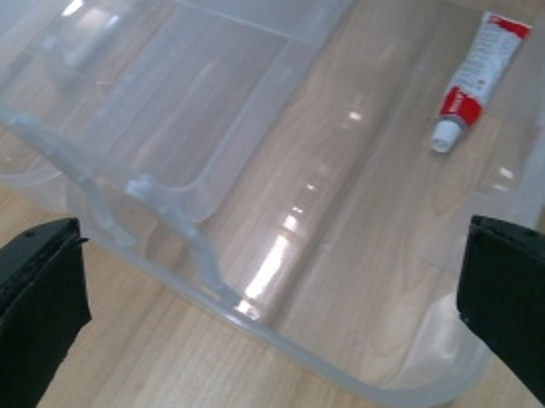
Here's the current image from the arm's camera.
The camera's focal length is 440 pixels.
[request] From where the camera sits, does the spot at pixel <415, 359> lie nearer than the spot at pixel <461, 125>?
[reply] Yes.
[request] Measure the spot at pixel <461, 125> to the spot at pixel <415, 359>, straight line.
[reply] 15.0 cm.
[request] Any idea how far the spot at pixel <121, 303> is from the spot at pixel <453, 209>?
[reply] 22.2 cm.
